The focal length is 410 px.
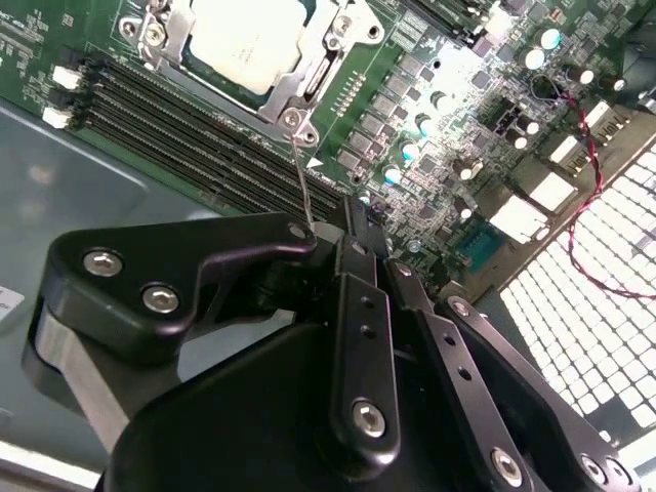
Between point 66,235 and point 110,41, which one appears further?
point 110,41

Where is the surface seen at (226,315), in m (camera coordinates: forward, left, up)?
(0.101, 0.025, -0.018)

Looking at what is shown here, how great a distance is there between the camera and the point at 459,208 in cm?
21.1

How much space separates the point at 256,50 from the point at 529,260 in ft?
0.52

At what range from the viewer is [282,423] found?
64 millimetres

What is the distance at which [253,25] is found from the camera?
6.76 inches

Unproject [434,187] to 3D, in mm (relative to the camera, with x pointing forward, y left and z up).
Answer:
(214, -57, 30)

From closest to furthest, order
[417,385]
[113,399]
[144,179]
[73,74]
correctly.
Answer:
1. [113,399]
2. [417,385]
3. [73,74]
4. [144,179]

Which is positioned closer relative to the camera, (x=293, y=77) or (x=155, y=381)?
(x=155, y=381)

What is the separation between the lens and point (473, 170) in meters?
0.20

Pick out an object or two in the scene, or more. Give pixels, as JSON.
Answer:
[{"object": "thin silver wire locking lever", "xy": [301, 179]}, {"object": "square window", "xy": [308, 77]}]

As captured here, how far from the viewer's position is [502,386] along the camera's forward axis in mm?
98

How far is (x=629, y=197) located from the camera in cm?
16.0

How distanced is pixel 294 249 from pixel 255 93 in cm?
11.3

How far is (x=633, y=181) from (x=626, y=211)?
14 millimetres

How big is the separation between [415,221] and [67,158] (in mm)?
183

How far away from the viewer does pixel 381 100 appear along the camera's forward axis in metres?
0.19

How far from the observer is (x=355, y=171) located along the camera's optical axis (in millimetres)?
211
